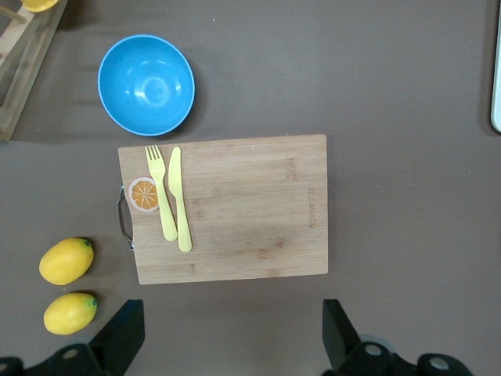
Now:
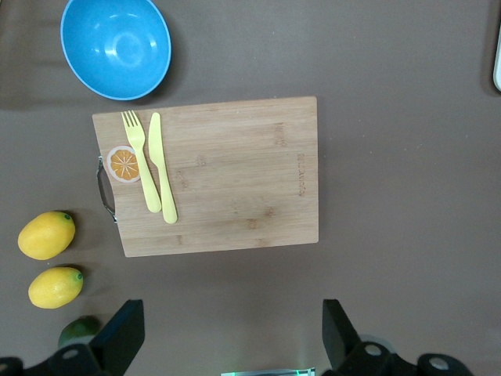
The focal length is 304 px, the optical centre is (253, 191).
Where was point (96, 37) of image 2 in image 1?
[128, 81]
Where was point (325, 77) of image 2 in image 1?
[334, 117]
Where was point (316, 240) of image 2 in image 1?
[326, 271]
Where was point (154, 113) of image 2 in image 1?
[175, 148]
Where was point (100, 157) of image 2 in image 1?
[122, 187]
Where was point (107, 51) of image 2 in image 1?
[136, 92]
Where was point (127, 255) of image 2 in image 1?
[141, 283]
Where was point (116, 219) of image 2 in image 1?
[133, 247]
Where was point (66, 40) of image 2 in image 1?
[102, 83]
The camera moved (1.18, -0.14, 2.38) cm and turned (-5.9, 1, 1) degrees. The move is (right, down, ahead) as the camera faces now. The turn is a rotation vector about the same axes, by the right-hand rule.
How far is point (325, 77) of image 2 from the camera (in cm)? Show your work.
Same point in image 1: (334, 117)
Lens distortion: small
Without the rotation = (334, 117) rotated by (5.9, -1, -1) degrees = (329, 82)
Parallax in y = 82 - 77 = 5 px, too small to triangulate
Estimated depth ≈ 44.4 cm
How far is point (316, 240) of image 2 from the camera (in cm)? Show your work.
Same point in image 1: (326, 271)
Lens distortion: small
Without the rotation = (326, 271) rotated by (5.9, -1, -1) degrees = (320, 237)
Parallax in x = 320 - 316 = 4 px, too small to triangulate
Estimated depth ≈ 51.1 cm
